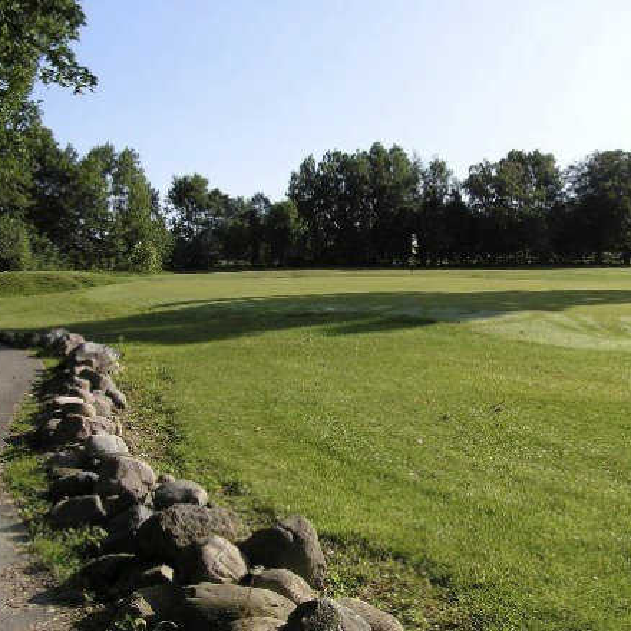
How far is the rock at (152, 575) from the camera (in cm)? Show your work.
Opposite edges: (137, 579), (174, 573)
Actual span ≈ 26.6 cm
Span in the image = sqrt((174 - 137)^2 + (579 - 573)^2) = 37 px
Focal length ≈ 690 px
Depth = focal length * actual span / span in the image = 690 * 26.6 / 37 = 496.1 cm
